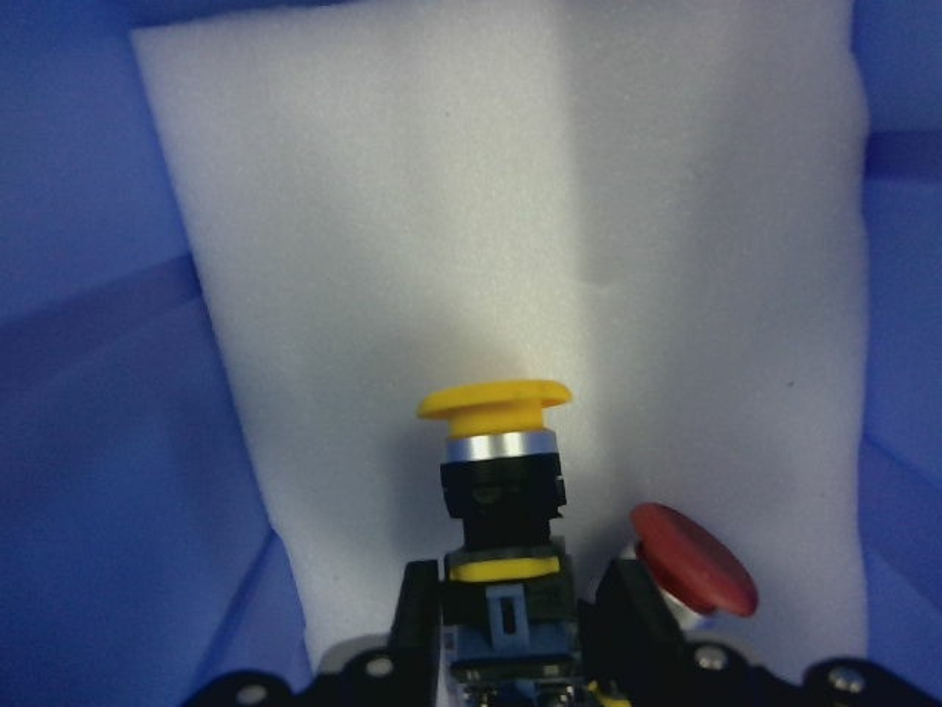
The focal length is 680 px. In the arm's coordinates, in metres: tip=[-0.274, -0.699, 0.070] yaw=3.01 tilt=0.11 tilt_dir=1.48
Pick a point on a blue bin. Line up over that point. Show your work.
Blue bin: at (119, 516)
Where the gripper would land: (524, 600)
Offset right in the picture ≈ -0.080 m
Offset up in the picture ≈ 0.033 m
Picture right, in the arm's axes = (cos(yaw), sin(yaw)) = (cos(3.01), sin(3.01)) = (-0.991, 0.131)
Picture up, in the arm's axes = (-sin(yaw), cos(yaw)) = (-0.131, -0.991)
Move = offset right × picture right + offset up × picture up = -0.080 × (-0.991, 0.131) + 0.033 × (-0.131, -0.991) = (0.075, -0.043) m
New position = tip + move = (-0.274, -0.699) + (0.075, -0.043) = (-0.199, -0.742) m
Distance to move = √(0.075² + (-0.043)²) = 0.086 m
Lined up before the move (within 0.02 m)? 0.086 ≥ 0.02, so no
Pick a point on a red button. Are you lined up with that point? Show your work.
Red button: at (695, 557)
Where the gripper would land: (524, 600)
Offset right in the picture ≈ 0.047 m
Offset up in the picture ≈ -0.002 m
Picture right, in the arm's axes = (cos(yaw), sin(yaw)) = (cos(3.01), sin(3.01)) = (-0.991, 0.131)
Picture up, in the arm's axes = (-sin(yaw), cos(yaw)) = (-0.131, -0.991)
Move = offset right × picture right + offset up × picture up = 0.047 × (-0.991, 0.131) + (-0.002) × (-0.131, -0.991) = (-0.046, 0.008) m
New position = tip + move = (-0.274, -0.699) + (-0.046, 0.008) = (-0.320, -0.691) m
Distance to move = √((-0.046)² + 0.008²) = 0.047 m
Lined up (within 0.02 m)? 0.047 ≥ 0.02, so no
